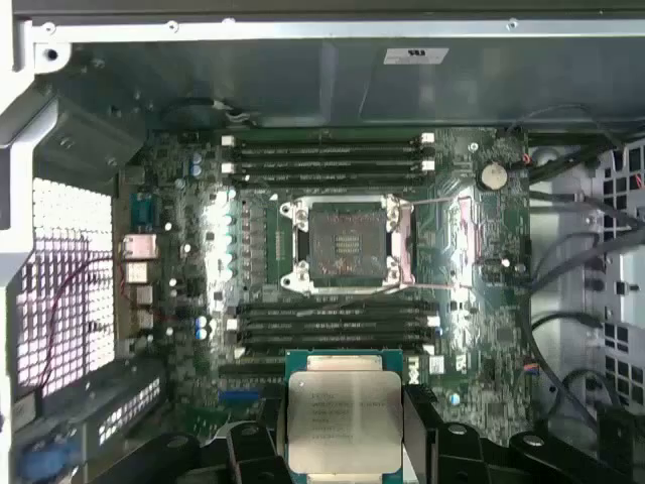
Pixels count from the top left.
Work out how far the cpu seen at (343, 417) is from the camera's viewpoint. Report lengths in mm. Answer in a sentence.
It's about 148 mm away.
Work out how far point (342, 189) is from the camera's viewpoint. Report lengths in mm. Answer in a sentence.
It's about 339 mm away.
Work out how far point (208, 256) is from the camera's viewpoint. Report lengths in mm. Answer in a sentence.
It's about 340 mm away.
Work out how far point (306, 348) is from the camera's viewpoint. Report lengths in mm. Answer in a sentence.
It's about 332 mm away.
Work out how far point (632, 358) is from the camera's viewpoint. Report lengths in mm. Answer in a sentence.
It's about 324 mm away.
Work out how far point (571, 135) is from the camera's viewpoint. Report lengths in mm. Answer in a sentence.
It's about 352 mm away.
